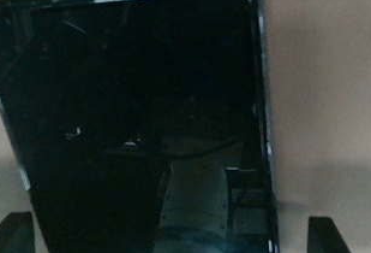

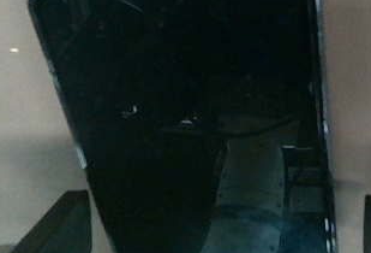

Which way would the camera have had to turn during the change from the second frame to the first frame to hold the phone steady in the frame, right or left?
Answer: left
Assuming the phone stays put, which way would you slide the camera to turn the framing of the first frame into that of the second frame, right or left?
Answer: left
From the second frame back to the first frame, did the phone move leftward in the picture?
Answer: yes
